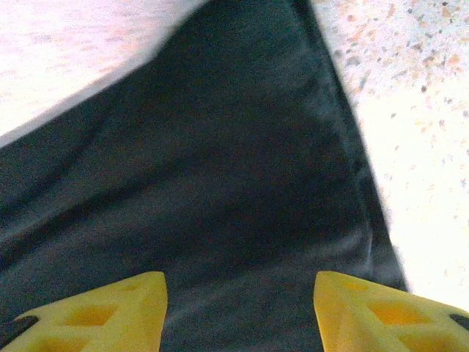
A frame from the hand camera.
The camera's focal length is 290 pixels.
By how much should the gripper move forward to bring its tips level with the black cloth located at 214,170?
The approach-axis offset between the TCP and the black cloth located at 214,170 is 2.6 inches.

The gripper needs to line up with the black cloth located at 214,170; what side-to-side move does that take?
To line the gripper up with the black cloth located at 214,170, it needs to move 0.5 inches to the left.

